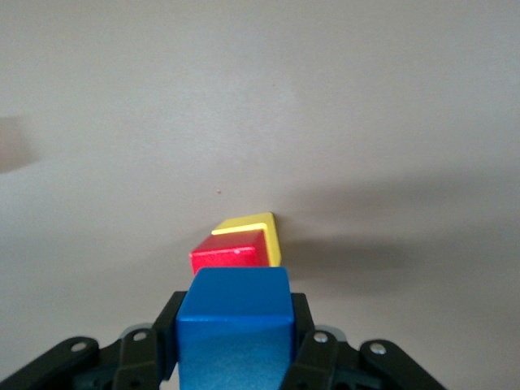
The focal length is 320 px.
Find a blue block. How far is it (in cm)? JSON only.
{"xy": [233, 328], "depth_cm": 12.7}
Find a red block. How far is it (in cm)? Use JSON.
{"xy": [230, 251], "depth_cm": 21.6}
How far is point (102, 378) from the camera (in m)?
0.103
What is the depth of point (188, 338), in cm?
12.6
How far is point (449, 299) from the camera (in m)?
0.299
